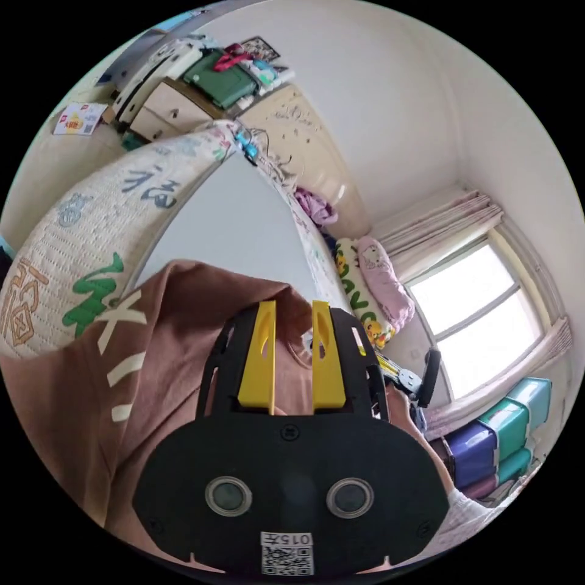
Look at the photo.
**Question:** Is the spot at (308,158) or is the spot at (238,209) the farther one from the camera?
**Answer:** the spot at (308,158)

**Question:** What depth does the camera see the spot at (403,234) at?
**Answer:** 1.86 meters

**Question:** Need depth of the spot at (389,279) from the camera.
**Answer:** 1.26 meters

